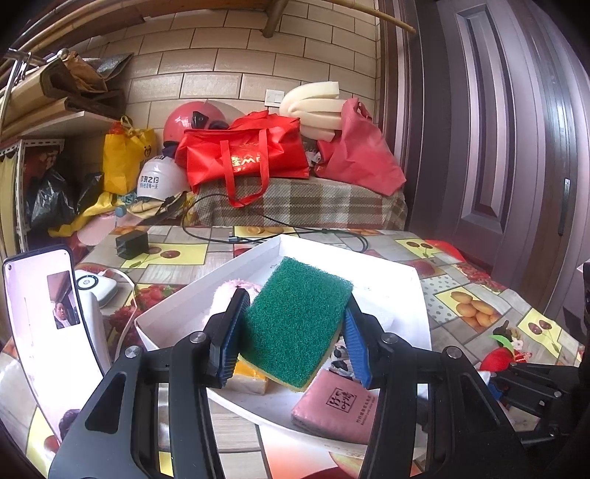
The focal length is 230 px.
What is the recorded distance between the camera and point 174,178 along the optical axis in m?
0.685

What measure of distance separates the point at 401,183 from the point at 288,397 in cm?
73.4

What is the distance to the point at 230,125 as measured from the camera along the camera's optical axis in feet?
2.445

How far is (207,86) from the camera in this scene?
783mm

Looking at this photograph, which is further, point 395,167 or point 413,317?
point 395,167

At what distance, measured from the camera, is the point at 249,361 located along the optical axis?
8.8 centimetres

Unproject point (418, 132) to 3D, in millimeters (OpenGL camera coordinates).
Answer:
(496, 424, -716)

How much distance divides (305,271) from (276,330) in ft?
0.106

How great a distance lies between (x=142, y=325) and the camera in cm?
16.4

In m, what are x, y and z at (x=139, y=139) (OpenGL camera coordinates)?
(-0.564, 0.375, -0.642)

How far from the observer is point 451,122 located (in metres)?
0.695

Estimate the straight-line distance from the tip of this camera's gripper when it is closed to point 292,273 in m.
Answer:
0.028

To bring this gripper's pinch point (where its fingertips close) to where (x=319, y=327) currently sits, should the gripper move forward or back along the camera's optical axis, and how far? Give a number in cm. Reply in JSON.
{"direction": "back", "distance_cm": 3.7}

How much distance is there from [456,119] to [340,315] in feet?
3.392

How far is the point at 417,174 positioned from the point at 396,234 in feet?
0.999

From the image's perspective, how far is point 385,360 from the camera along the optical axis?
0.220 ft

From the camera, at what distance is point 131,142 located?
0.597 meters

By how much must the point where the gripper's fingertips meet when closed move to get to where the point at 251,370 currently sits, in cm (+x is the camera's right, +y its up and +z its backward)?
(-3.1, -6.4, -2.2)

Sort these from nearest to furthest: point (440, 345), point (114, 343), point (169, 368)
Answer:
point (169, 368), point (114, 343), point (440, 345)

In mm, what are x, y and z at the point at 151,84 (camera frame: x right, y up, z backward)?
(-641, 711, -700)

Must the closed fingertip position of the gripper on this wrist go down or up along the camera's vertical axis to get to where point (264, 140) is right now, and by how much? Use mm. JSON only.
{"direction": "up", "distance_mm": 324}

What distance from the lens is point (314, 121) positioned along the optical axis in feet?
2.364

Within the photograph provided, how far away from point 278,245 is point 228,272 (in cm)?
13.8

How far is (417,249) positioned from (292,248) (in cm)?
35.9

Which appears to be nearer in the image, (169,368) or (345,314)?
(169,368)

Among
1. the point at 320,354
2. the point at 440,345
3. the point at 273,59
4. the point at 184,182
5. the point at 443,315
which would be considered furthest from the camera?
the point at 273,59

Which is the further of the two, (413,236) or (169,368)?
(413,236)
